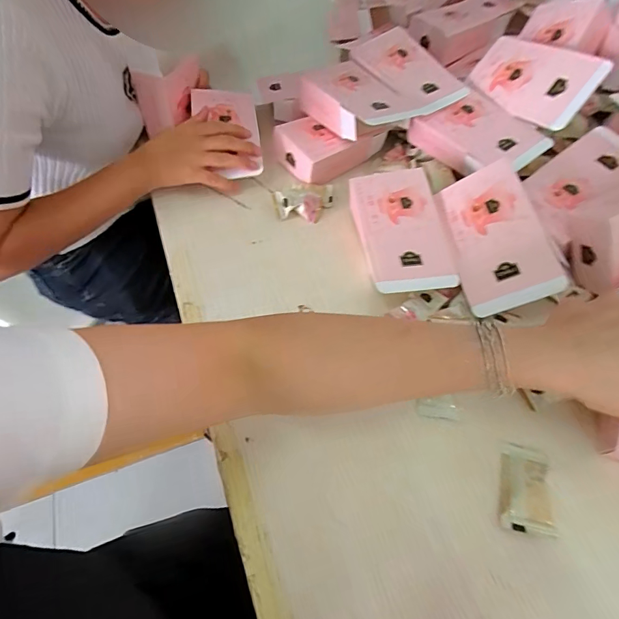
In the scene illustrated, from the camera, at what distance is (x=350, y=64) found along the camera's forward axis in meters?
0.550

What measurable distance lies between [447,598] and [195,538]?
0.265 meters

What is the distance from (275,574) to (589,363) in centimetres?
25.4

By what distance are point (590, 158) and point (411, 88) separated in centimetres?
23.2

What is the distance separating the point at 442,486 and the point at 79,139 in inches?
20.62

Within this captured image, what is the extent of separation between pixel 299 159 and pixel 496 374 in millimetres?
385

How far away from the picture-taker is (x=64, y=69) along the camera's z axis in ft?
1.399

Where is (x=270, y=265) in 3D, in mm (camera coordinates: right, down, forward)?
(-45, -50, 458)

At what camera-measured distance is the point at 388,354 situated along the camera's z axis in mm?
264

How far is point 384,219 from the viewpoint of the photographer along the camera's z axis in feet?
1.407

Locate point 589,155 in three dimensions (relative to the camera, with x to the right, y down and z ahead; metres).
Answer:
(0.320, -0.176, 0.461)

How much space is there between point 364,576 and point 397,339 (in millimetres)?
173

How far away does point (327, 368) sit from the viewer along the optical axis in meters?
0.267

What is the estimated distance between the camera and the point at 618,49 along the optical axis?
539mm

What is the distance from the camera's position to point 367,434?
0.344 m

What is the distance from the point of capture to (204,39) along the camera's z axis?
3.026 feet

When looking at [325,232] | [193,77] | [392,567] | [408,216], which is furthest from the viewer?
[193,77]

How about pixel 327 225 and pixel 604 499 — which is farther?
pixel 327 225

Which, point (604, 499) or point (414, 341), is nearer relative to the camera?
point (414, 341)

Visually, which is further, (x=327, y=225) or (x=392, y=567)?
(x=327, y=225)

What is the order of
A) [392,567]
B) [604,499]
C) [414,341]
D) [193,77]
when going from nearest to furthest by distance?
[414,341], [392,567], [604,499], [193,77]

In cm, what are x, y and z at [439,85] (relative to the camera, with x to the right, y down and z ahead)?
(16.8, -29.0, 52.1)

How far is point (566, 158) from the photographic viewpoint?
465mm
